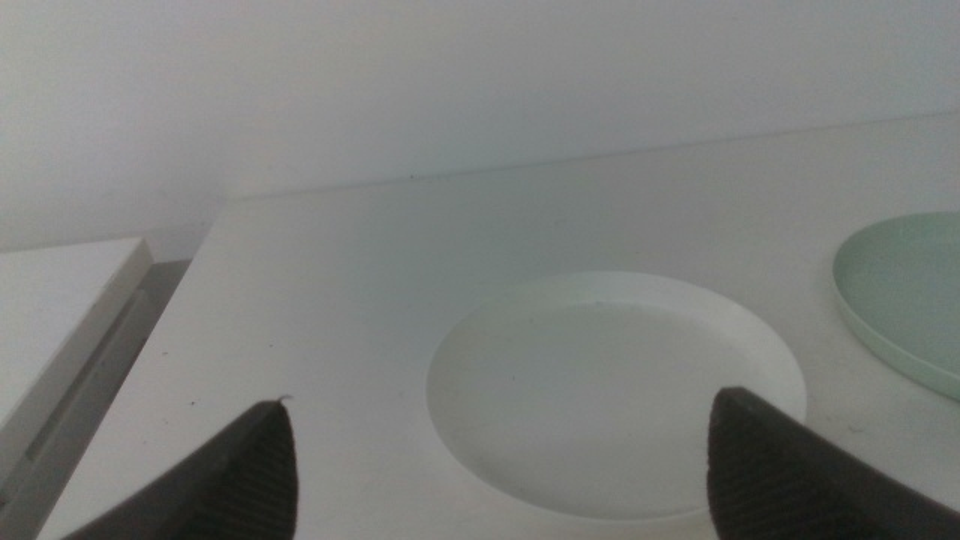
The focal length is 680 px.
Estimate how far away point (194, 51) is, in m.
0.546
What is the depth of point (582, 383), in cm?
35.5
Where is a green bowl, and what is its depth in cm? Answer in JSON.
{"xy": [908, 293], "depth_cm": 39.4}
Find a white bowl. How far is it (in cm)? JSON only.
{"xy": [615, 392], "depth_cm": 34.7}
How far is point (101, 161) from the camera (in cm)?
58.7
